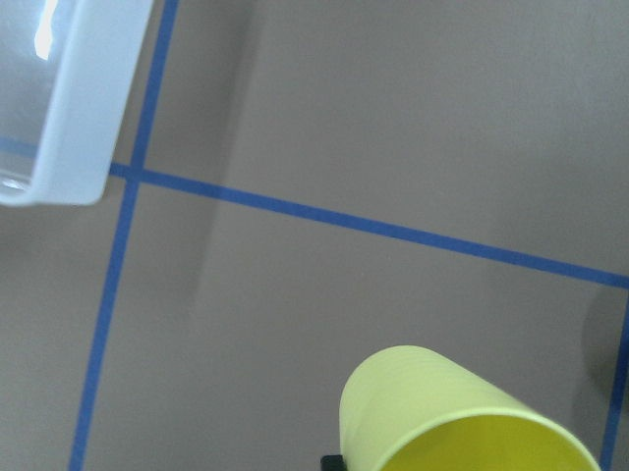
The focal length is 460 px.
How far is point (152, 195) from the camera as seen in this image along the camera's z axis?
360 millimetres

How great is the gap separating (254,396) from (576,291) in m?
0.27

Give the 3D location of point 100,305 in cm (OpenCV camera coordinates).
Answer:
(-16.9, 5.3, 36.0)

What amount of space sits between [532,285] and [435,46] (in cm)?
20.2

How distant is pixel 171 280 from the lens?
0.36 metres

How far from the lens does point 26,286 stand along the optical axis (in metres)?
0.36

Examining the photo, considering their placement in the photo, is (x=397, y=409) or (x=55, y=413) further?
(x=55, y=413)

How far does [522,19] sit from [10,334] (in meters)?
0.47

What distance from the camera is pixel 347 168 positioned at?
358mm

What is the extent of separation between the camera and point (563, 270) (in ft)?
1.17

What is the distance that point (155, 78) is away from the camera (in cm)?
35.8

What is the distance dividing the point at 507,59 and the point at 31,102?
1.225 ft

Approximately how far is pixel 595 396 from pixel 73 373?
41.0 centimetres

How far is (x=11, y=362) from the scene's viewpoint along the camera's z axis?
35.9 centimetres

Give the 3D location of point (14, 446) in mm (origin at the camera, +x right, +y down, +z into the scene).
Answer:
(-238, 166, 359)

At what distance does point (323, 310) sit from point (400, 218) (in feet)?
0.31

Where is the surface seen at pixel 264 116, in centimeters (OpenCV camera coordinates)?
(-3.9, -9.6, 35.8)

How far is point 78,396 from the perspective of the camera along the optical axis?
1.177ft

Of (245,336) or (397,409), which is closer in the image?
(397,409)

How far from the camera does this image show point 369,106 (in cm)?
35.7
